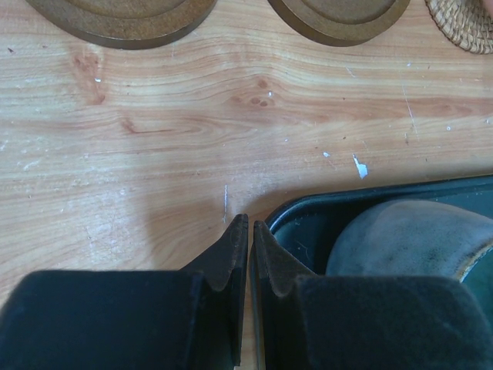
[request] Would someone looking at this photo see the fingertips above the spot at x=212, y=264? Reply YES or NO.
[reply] YES
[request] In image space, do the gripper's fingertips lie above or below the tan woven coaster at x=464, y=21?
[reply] Below
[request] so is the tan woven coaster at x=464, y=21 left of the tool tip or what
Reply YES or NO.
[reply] NO
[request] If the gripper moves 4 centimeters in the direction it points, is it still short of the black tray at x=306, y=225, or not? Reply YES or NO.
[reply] NO
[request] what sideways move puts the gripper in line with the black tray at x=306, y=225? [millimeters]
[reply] Right by 35 millimeters
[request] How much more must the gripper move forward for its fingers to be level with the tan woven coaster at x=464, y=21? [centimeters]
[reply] 14.7 centimeters
